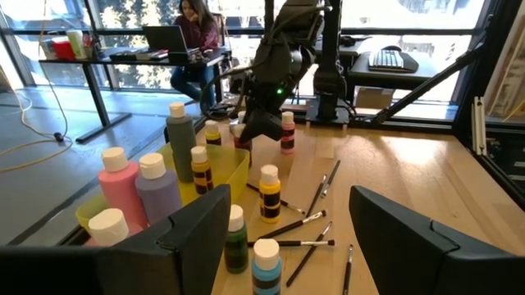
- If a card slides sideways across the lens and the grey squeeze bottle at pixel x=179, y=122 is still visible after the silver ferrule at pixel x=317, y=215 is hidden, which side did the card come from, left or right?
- Right
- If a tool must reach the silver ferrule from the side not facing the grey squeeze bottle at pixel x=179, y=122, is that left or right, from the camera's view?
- Right
